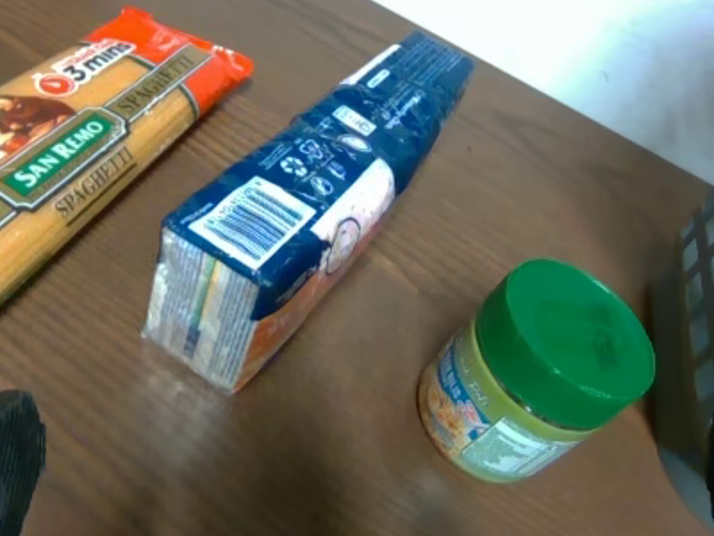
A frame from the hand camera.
Query: How far away does the green-lidded jar sit from the point where this was shot? Round it.
Result: 21 centimetres
Query: What would the green-lidded jar measure tip to tip? Round it.
Result: 10 centimetres
